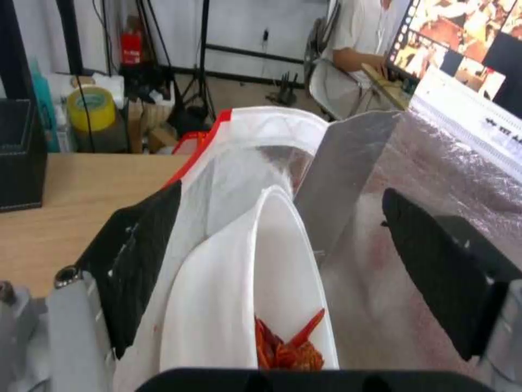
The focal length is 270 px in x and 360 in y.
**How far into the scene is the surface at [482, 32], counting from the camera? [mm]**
approx. 982 mm

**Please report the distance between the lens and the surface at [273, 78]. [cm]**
approx. 297.6 cm

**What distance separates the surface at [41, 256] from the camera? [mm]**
approx. 406 mm

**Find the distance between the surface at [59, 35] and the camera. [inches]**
approx. 41.6 in

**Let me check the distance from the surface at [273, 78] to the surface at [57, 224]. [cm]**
approx. 277.8 cm

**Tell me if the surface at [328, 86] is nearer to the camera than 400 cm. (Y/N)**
Y

